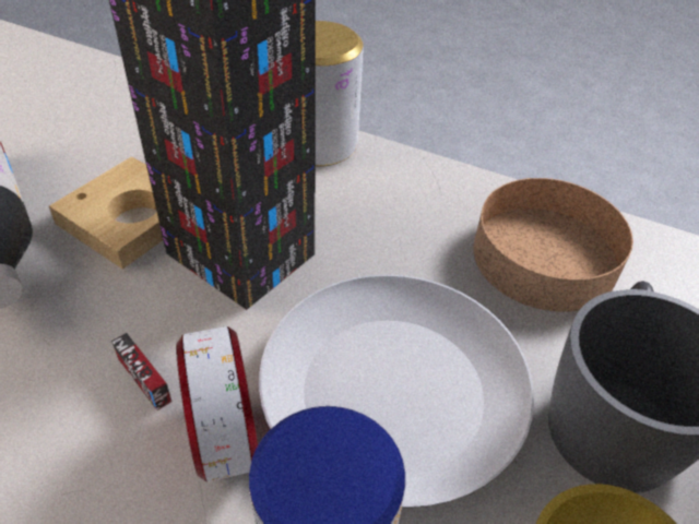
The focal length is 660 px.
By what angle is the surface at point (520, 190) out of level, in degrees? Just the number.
90

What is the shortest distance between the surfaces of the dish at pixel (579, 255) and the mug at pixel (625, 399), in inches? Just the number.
1.1

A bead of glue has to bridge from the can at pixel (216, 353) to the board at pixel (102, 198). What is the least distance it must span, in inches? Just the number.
5.2

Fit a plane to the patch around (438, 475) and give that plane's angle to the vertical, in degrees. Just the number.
64

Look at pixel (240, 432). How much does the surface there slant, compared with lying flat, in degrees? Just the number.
58

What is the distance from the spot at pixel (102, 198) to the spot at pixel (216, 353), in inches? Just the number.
9.7

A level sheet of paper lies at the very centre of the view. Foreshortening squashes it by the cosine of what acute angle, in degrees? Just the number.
44

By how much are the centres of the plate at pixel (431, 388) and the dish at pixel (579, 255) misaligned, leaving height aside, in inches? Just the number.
7.3

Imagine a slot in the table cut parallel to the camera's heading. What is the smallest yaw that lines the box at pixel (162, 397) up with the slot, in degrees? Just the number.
43

